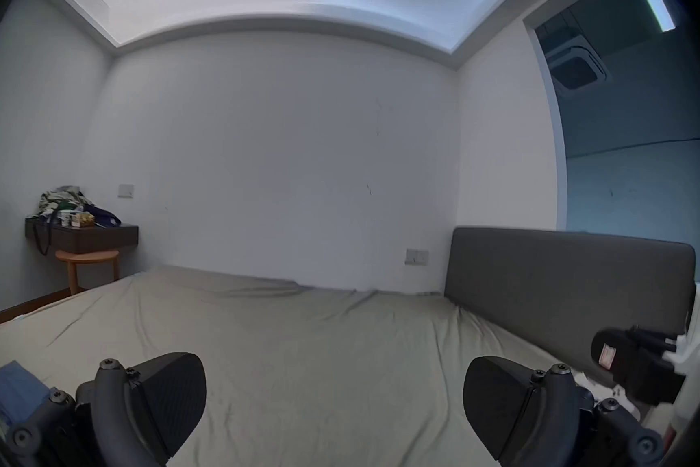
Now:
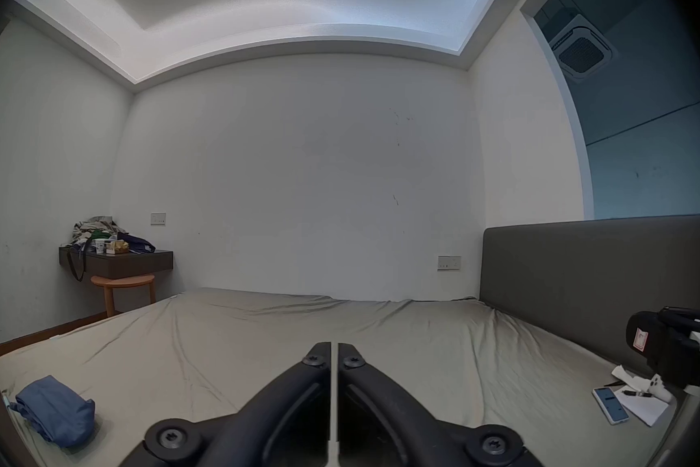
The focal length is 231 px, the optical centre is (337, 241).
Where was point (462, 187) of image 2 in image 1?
[437, 184]
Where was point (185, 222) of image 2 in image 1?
[152, 196]
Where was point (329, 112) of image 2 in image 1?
[311, 94]
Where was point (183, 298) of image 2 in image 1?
[147, 276]
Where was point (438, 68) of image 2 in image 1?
[429, 64]
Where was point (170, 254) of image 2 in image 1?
[136, 229]
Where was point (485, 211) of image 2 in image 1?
[456, 210]
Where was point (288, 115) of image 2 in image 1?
[269, 93]
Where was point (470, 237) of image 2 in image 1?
[439, 233]
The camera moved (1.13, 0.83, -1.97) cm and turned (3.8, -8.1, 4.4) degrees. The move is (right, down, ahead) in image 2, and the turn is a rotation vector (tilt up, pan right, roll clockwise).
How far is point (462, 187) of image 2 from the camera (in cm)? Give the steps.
Same point in image 1: (437, 184)
Lens distortion: too large to triangulate
Depth by eye ≈ 143.7 cm
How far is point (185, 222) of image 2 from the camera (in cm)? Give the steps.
Same point in image 1: (152, 196)
Lens distortion: too large to triangulate
Depth by eye ≈ 149.2 cm
